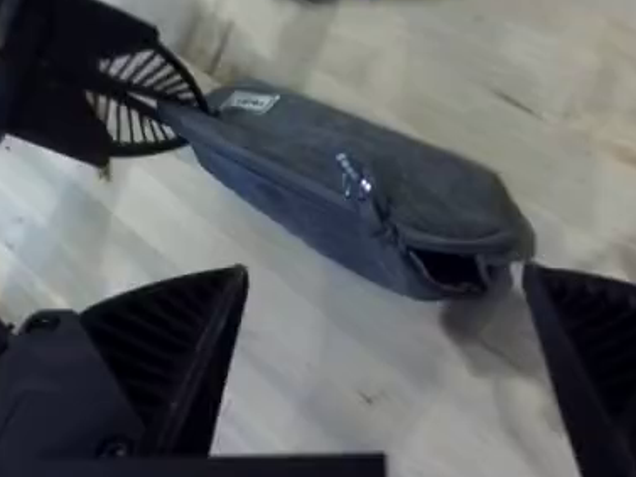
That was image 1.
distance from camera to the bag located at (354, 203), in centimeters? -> 30.1
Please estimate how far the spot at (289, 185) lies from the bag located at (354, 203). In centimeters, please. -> 4.2
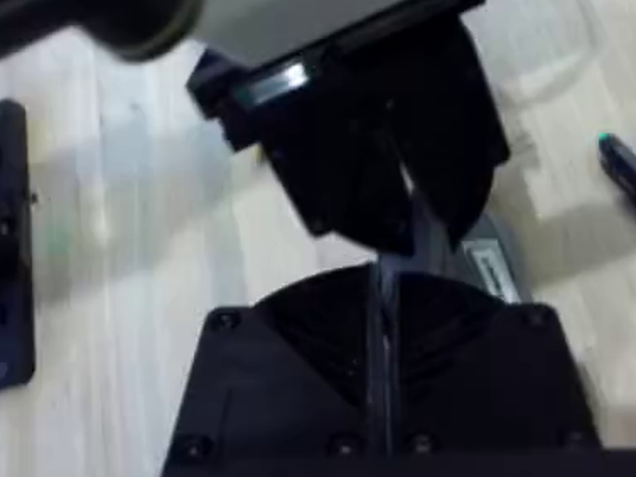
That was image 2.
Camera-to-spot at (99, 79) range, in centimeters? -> 45.0
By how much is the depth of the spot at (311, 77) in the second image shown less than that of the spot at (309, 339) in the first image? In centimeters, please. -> 22.8
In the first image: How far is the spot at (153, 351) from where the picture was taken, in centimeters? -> 14.7
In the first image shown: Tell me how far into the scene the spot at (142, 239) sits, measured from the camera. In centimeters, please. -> 49.9
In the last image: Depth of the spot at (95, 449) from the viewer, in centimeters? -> 38.4
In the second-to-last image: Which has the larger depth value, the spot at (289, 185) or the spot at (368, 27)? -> spot at (368, 27)
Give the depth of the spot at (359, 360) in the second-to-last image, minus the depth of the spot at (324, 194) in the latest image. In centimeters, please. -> 17.2
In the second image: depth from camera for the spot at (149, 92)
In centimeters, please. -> 43.2
